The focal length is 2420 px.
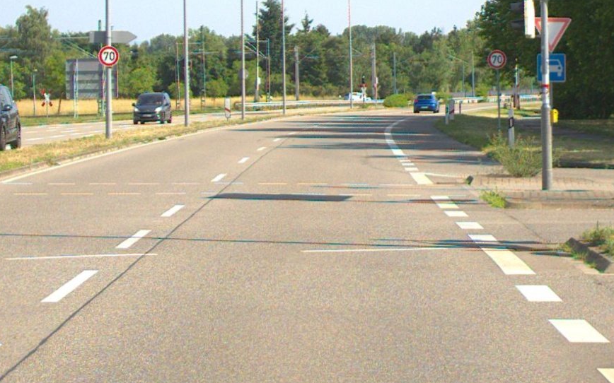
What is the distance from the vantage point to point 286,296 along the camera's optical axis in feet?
59.7

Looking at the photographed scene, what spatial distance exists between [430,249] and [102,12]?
49.2 metres

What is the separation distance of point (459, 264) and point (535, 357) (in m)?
7.21

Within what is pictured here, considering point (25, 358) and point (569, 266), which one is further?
point (569, 266)

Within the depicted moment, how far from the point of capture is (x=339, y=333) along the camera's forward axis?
15405mm

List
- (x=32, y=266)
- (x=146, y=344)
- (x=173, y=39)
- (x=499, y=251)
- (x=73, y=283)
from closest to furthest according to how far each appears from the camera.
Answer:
(x=146, y=344) < (x=73, y=283) < (x=32, y=266) < (x=499, y=251) < (x=173, y=39)

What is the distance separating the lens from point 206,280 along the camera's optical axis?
63.7 ft

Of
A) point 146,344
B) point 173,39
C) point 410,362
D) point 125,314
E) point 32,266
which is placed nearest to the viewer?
point 410,362

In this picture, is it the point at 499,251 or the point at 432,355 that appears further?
the point at 499,251

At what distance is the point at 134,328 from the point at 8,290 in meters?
2.98

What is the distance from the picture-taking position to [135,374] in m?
13.2

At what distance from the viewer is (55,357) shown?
13793 millimetres

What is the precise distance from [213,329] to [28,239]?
935 cm

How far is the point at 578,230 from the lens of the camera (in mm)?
26676

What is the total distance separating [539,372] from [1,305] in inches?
201

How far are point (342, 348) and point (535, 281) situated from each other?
5.35m

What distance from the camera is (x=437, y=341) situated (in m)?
15.0

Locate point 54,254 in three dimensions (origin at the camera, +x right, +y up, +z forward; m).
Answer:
(-2.33, -0.58, 22.44)

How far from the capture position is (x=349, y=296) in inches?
718

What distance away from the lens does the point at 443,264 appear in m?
21.4

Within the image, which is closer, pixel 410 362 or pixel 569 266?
pixel 410 362

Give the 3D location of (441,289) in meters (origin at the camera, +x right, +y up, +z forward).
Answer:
(1.05, -0.76, 18.99)

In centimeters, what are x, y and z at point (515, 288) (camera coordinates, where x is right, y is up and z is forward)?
(164, -76, 1915)
